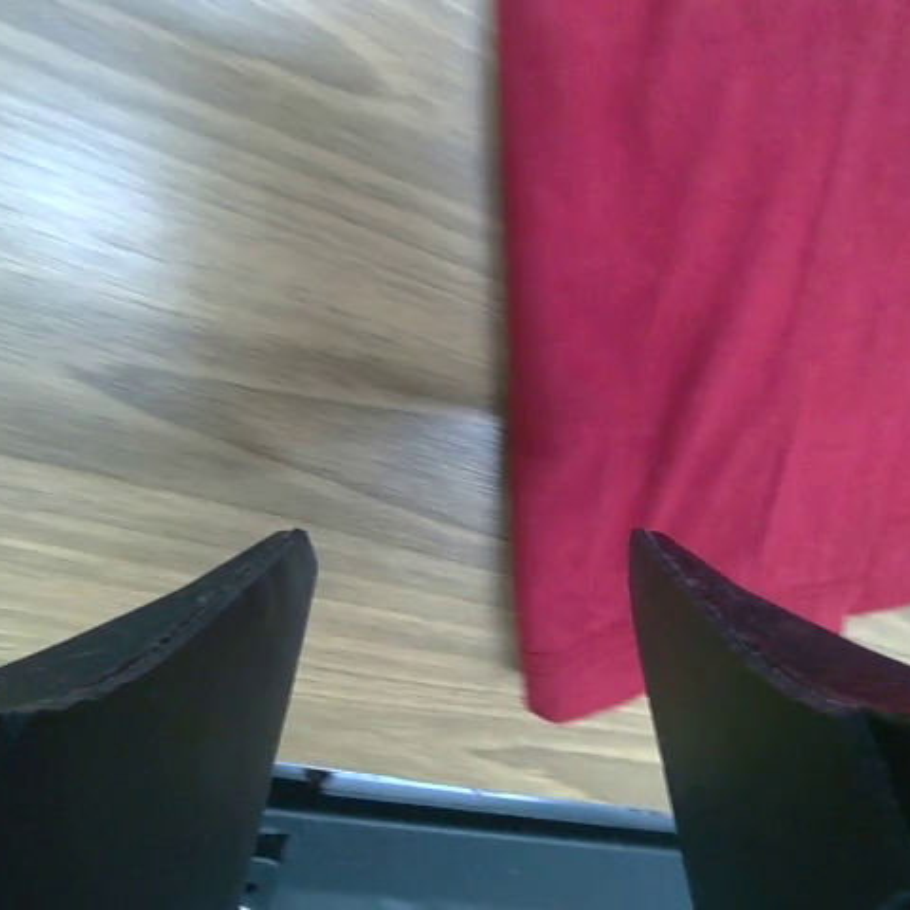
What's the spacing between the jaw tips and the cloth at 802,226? Approx. 10.3 cm
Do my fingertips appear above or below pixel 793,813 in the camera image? Above
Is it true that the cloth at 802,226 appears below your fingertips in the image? No
